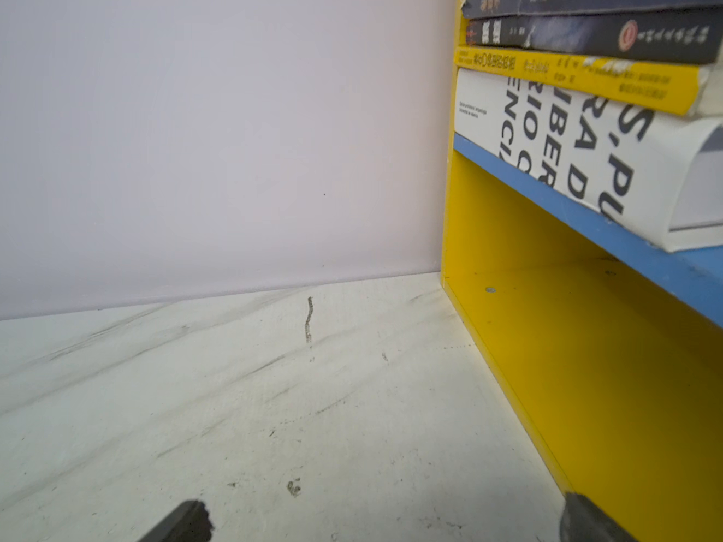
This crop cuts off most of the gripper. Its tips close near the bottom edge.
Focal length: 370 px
The arm brings its fingertips to the white book near (703, 183) by translating the gripper 0.10m right, 0.07m up and 0.06m forward.
The gap from the gripper tips to the navy book near (674, 37) is around 0.16m.
